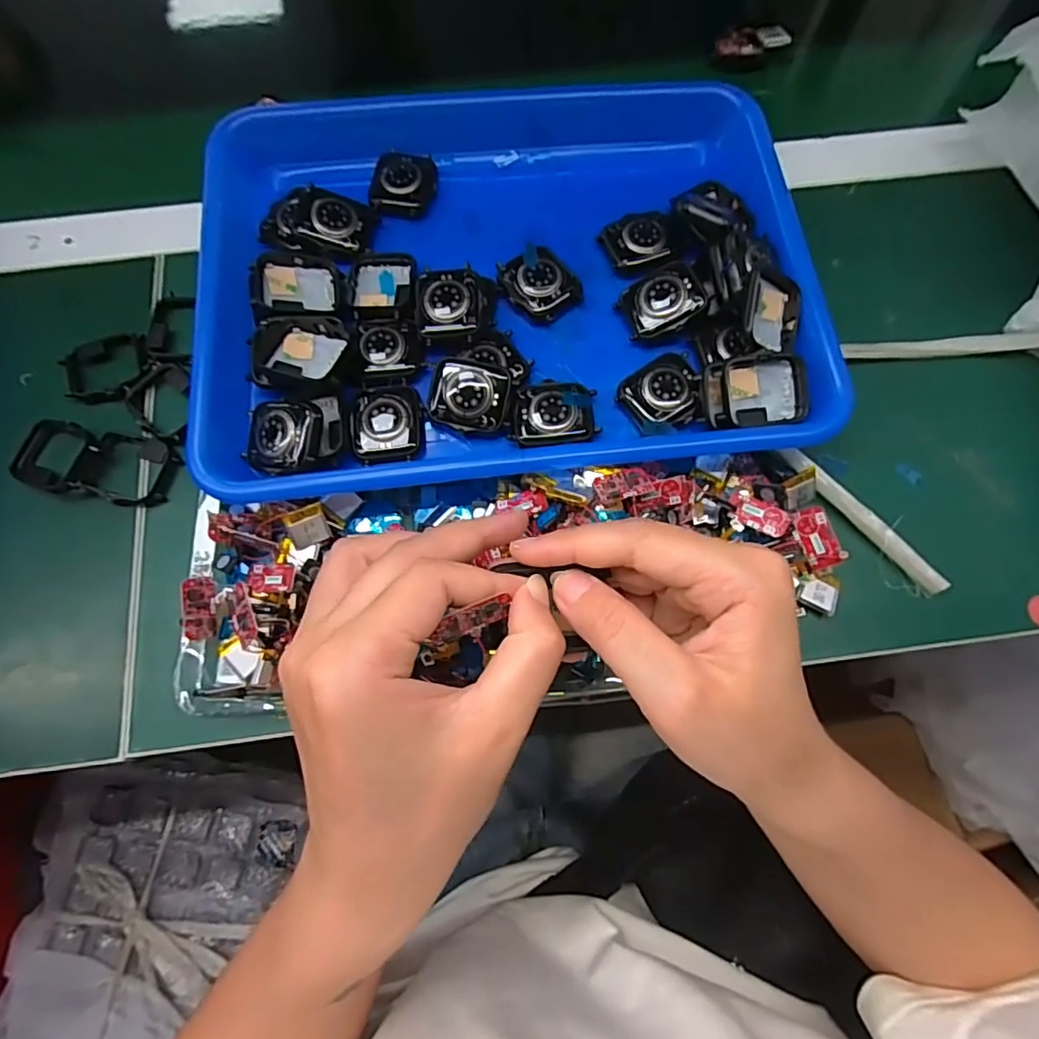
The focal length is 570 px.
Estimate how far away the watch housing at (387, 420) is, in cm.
29.7
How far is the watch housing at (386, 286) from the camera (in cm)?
31.8
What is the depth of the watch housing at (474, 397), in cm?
29.5
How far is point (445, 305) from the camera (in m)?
0.301
